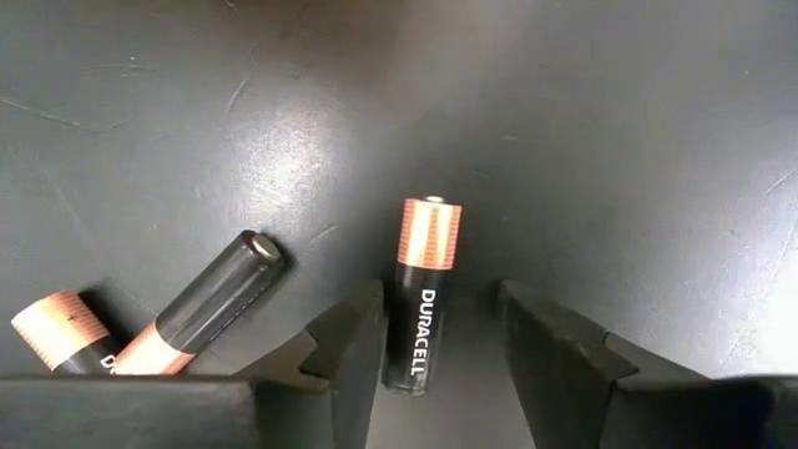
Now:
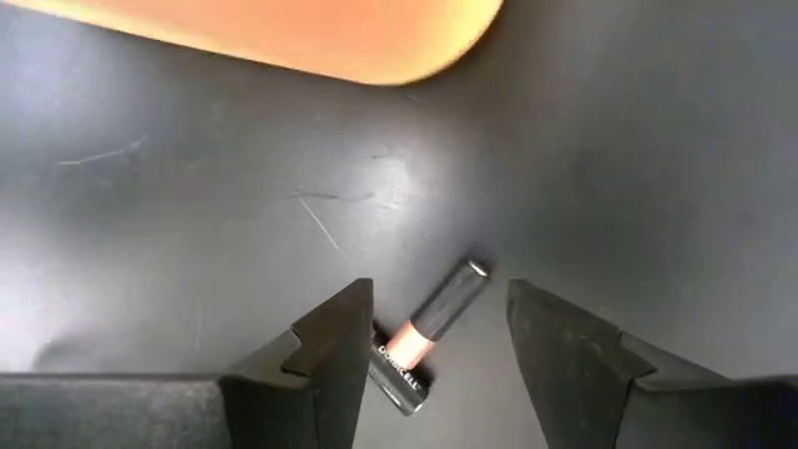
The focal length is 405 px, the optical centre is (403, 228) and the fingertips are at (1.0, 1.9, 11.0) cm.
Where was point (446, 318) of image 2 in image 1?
[210, 319]
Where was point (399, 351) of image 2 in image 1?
[133, 364]
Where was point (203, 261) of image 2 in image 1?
out of view
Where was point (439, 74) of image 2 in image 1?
out of view
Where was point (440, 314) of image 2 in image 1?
[202, 314]
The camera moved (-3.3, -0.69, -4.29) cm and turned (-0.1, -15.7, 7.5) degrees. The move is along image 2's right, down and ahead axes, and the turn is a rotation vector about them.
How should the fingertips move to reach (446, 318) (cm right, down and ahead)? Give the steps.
In image 1: (210, 319)
Lens distortion: small
Corrected for the turn = (210, 319) rotated by (0.1, 15.7, -7.5) degrees = (345, 327)
Disparity in x = 345 - 446 = -101 px
Pixels from centre = 345 - 403 = -58 px
Depth = (focal length * move right - pixels from centre * move ahead) / disparity = (405 * (-3.3) - (-58) * (-4.29)) / (-101) = (-1336.5 - 248.82) / (-101) = -1585.32 / (-101) = 15.7 cm
Right of the camera = (x - centre x) * depth / focal length = (446 - 403) * 15.7 / 405 = 1.7 cm
Down from the camera = (y - centre y) * depth / focal length = (318 - 228) * 15.7 / 405 = 3.5 cm
From the fingertips = (right, down, depth) - fingertips = (1.7, 3.5, 15.7) - (1.0, 1.9, 11.0) = (0.7, 1.6, 4.7) cm
Between the fingers? no
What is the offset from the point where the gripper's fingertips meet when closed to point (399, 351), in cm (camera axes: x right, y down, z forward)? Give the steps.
In image 1: (133, 364)
Lens distortion: small
Corrected for the turn = (133, 364) rotated by (0.1, 15.7, -7.5) degrees = (288, 370)
Disparity in x = 288 - 399 = -111 px
Pixels from centre = 288 - 403 = -115 px
Depth = (focal length * move right - pixels from centre * move ahead) / disparity = (405 * (-3.3) - (-115) * (-4.29)) / (-111) = (-1336.5 - 493.35) / (-111) = -1829.85 / (-111) = 16.5 cm
Right of the camera = (x - centre x) * depth / focal length = (399 - 403) * 16.5 / 405 = -0.2 cm
Down from the camera = (y - centre y) * depth / focal length = (351 - 228) * 16.5 / 405 = 5.0 cm
From the fingertips = (right, down, depth) - fingertips = (-0.2, 5.0, 16.5) - (1.0, 1.9, 11.0) = (-1.2, 3.1, 5.5) cm
Between the fingers? no
